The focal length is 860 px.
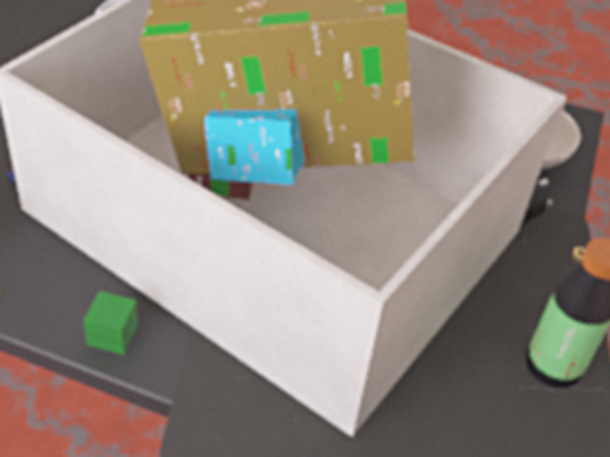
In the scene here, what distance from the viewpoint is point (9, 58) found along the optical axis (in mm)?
1032

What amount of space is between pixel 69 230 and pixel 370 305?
35.1 cm

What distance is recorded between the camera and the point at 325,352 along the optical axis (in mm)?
665

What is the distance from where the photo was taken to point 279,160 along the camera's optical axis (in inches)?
28.64

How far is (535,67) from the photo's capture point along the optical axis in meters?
2.42

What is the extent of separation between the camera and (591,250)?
2.212 ft

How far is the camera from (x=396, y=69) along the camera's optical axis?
690 mm

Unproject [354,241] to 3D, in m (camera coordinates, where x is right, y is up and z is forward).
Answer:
(0.048, -0.012, 0.858)

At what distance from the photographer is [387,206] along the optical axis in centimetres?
89.7

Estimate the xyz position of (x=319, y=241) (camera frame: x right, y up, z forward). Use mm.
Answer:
(13, -13, 854)

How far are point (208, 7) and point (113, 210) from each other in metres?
0.19

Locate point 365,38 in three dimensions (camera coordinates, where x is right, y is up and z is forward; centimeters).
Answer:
(4.6, 14.7, 67.0)

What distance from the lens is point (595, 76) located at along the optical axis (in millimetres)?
2415

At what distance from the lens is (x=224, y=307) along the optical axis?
0.72 metres
